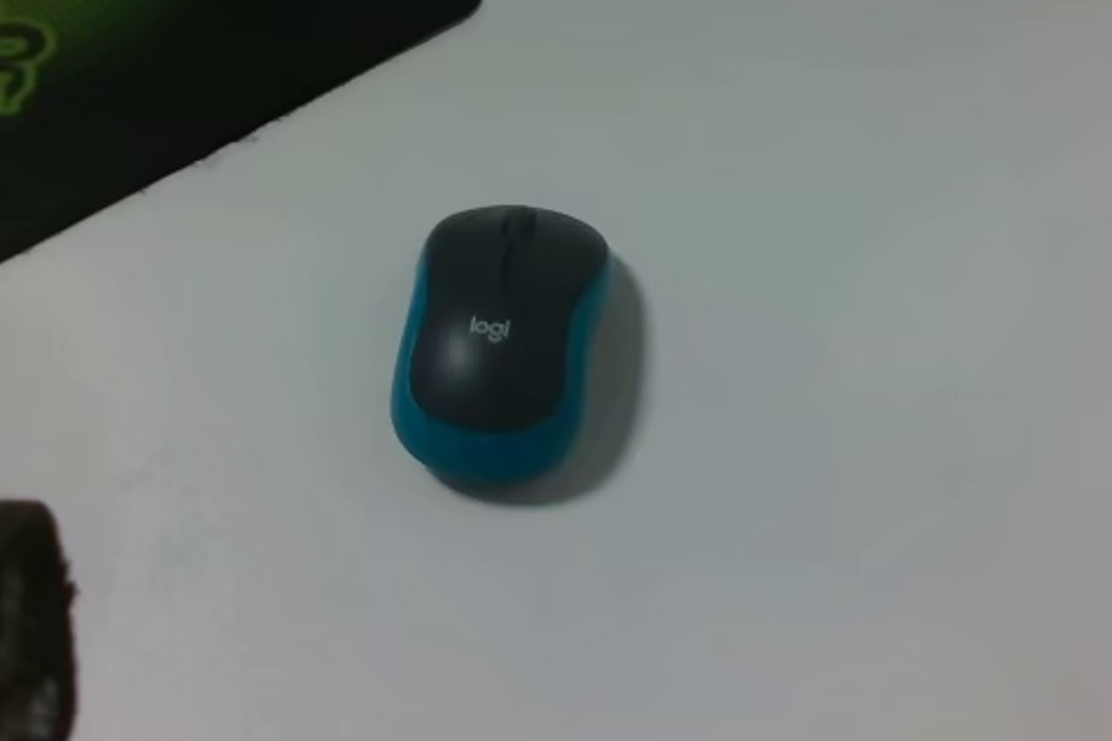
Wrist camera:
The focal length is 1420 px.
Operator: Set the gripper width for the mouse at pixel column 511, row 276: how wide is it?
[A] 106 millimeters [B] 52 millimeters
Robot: [B] 52 millimeters
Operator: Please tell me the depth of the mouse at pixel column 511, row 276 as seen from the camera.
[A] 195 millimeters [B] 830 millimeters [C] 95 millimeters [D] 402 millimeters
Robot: [D] 402 millimeters
